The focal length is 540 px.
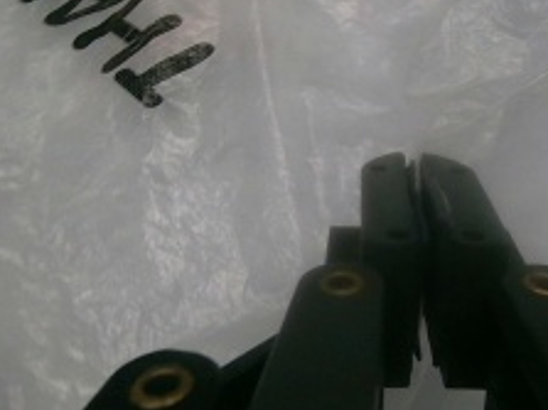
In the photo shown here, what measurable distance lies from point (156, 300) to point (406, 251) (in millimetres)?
74

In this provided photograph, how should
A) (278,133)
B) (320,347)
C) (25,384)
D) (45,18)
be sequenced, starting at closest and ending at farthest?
(320,347)
(25,384)
(278,133)
(45,18)

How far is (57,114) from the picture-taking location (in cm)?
17.2

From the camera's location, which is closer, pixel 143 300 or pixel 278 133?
pixel 143 300

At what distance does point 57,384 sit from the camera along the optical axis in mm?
121

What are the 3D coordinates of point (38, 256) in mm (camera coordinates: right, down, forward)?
(-55, 12, 140)

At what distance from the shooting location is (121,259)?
0.463ft

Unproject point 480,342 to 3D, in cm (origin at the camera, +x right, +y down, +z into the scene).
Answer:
(3.0, 2.0, 7.5)

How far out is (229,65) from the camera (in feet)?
0.564

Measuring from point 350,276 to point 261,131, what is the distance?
0.091 meters

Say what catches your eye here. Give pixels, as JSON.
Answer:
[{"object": "film", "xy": [318, 111]}]

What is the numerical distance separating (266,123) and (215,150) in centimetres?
1.7

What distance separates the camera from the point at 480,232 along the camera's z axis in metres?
0.076

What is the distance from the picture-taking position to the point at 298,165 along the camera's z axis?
14.8cm

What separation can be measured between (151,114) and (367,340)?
125mm

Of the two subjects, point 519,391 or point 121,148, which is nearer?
point 519,391

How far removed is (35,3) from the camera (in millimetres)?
190

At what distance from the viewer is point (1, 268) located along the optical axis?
0.452 feet
